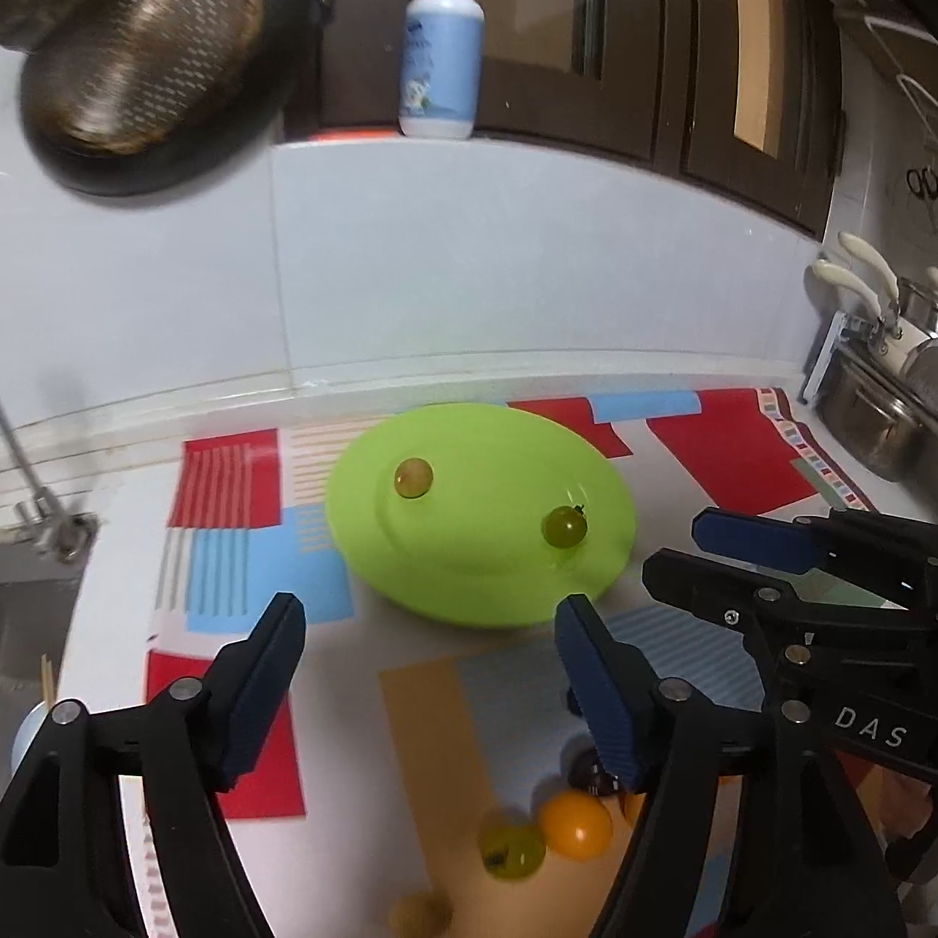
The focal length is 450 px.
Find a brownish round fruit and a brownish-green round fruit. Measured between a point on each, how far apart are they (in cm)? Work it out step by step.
Brownish round fruit: at (412, 475), depth ≈ 31.5 cm
Brownish-green round fruit: at (566, 525), depth ≈ 27.9 cm
Gap in the image plane ≈ 10.5 cm
Depth gap = 31.5 - 27.9 = 3.6 cm
Total distance = √(gap in the image plane² + depth gap²) = √(10.5² + 3.6²) = 11.1 cm
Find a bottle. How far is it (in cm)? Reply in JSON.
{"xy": [436, 116], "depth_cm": 24.4}
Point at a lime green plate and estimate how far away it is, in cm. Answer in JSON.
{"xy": [461, 555], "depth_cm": 28.5}
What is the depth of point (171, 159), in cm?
19.3
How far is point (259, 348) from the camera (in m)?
0.330
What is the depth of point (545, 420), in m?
0.375
